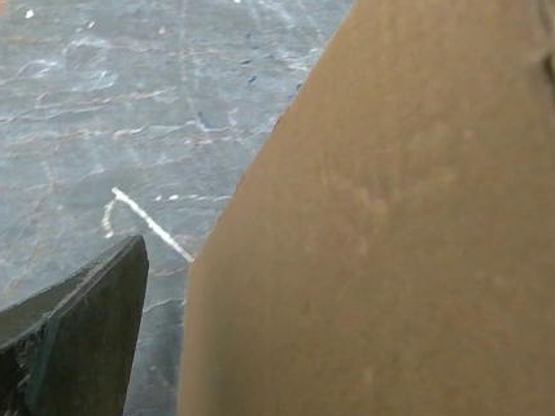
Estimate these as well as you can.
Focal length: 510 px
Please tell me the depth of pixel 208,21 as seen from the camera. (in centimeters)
30.0 cm
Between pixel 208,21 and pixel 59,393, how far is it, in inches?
10.1 in
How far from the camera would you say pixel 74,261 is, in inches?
8.4 in
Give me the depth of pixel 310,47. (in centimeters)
31.1 cm
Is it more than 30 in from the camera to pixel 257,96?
no
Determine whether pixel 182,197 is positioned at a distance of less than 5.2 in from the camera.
no
